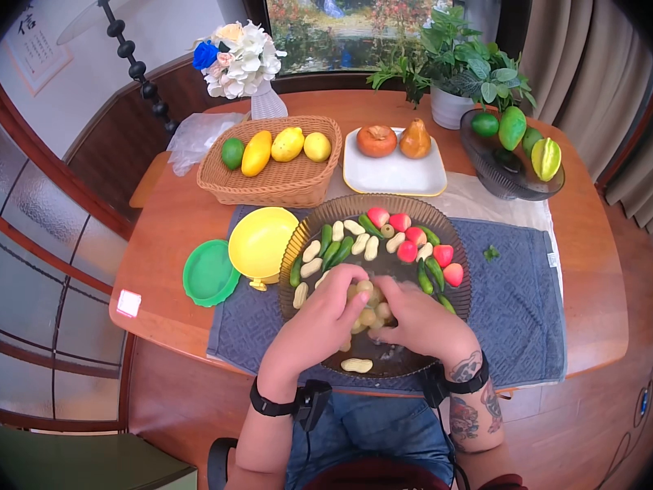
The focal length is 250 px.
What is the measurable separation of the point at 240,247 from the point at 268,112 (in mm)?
403

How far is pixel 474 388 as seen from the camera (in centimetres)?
22.0

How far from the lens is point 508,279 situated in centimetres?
36.4

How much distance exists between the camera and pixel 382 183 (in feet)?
1.57

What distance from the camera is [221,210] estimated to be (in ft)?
1.69

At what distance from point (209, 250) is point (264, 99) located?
0.42 m

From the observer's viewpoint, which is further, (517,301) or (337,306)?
(517,301)

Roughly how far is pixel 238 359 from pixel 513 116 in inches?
29.12

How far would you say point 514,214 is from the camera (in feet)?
1.37

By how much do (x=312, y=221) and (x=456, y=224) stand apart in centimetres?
27.3

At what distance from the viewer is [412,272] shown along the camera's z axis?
34.9cm

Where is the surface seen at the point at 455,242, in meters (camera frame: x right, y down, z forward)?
(0.187, -0.005, 0.330)

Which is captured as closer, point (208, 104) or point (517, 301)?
point (517, 301)

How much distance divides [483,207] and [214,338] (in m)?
0.57

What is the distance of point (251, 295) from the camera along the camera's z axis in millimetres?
420

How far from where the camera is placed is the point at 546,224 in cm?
39.5

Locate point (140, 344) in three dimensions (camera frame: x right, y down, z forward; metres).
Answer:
(-1.047, 0.549, 1.044)

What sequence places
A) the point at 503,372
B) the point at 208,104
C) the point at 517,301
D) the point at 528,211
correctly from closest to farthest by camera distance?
the point at 503,372, the point at 517,301, the point at 528,211, the point at 208,104

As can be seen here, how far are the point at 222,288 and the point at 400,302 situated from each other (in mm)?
309

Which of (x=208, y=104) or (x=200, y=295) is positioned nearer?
(x=200, y=295)

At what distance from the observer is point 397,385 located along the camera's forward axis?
1.074 ft

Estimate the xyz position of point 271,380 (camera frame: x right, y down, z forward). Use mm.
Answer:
(-59, 146, 239)

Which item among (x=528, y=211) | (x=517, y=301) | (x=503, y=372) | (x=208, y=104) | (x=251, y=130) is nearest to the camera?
(x=503, y=372)
